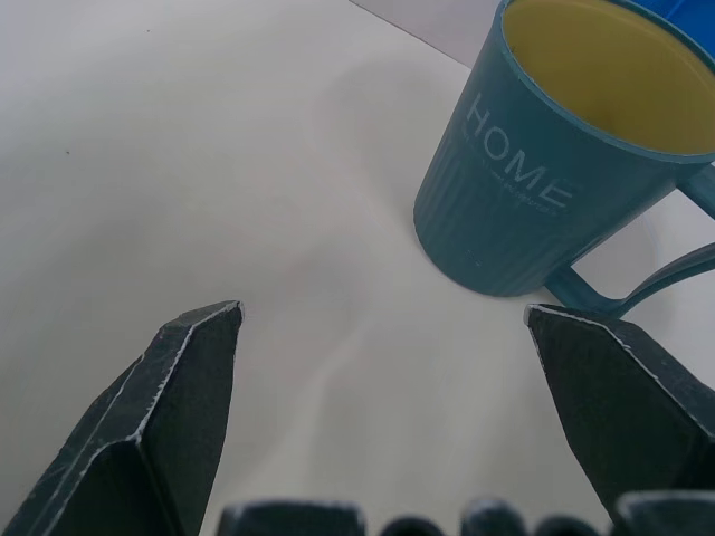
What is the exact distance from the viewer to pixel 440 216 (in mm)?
177

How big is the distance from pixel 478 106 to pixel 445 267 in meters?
0.070

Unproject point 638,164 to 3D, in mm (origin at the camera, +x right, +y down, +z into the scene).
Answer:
(80, -29, 121)

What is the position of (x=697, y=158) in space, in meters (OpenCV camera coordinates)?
(0.097, -0.031, 0.122)

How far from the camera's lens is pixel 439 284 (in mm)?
191

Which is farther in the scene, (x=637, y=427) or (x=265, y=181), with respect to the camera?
(x=265, y=181)

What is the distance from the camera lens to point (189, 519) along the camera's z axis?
66 mm

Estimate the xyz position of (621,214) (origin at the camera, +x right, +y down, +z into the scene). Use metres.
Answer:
(0.088, -0.017, 0.143)

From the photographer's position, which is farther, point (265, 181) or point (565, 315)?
point (265, 181)

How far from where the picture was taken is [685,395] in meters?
0.060

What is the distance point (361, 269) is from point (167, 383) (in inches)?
5.04

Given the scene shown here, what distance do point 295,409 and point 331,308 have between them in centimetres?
4.1

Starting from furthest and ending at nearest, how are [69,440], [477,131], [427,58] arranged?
[427,58], [477,131], [69,440]

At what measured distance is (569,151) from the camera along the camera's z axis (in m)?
0.125

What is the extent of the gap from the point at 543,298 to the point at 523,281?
0.074ft

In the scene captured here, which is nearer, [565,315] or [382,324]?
[565,315]

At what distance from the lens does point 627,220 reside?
0.487ft

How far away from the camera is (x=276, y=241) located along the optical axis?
184 millimetres

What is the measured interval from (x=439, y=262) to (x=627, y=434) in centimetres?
12.6

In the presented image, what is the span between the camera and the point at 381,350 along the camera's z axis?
0.169m

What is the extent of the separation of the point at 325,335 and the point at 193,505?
10.0 cm

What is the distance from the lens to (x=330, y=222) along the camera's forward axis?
19.4cm

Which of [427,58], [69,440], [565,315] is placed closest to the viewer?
[69,440]
